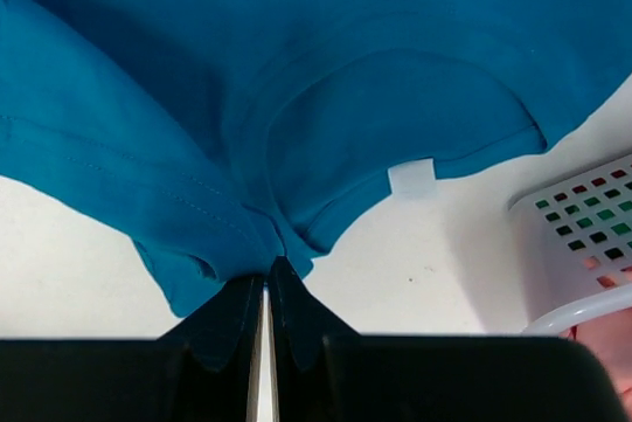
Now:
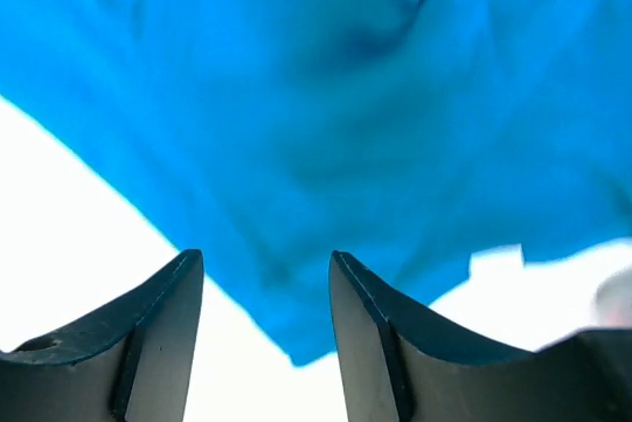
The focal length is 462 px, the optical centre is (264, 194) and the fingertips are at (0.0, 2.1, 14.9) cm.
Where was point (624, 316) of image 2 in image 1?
[526, 222]
